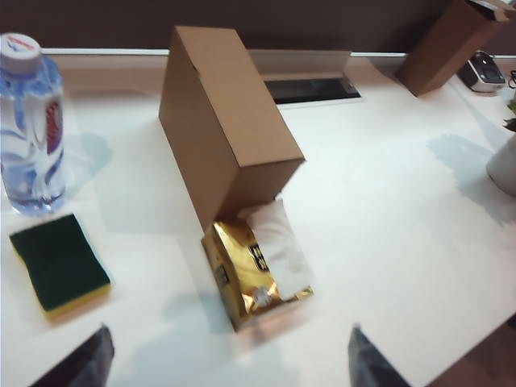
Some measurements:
the sponge at (67,274) longest dimension: 10.2 cm.
depth to the sponge at (67,274): 40.7 cm.
